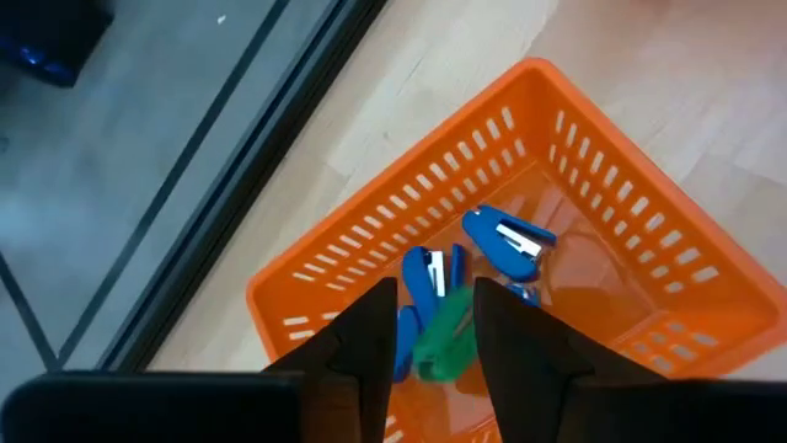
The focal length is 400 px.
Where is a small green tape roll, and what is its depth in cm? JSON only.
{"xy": [446, 350], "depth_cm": 16.8}
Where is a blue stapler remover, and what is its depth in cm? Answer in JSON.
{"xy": [509, 240], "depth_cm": 17.3}
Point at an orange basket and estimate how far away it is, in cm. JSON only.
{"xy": [654, 283], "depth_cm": 15.7}
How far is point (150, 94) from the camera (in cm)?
162.3
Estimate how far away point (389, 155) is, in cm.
22.5
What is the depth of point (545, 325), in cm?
7.5
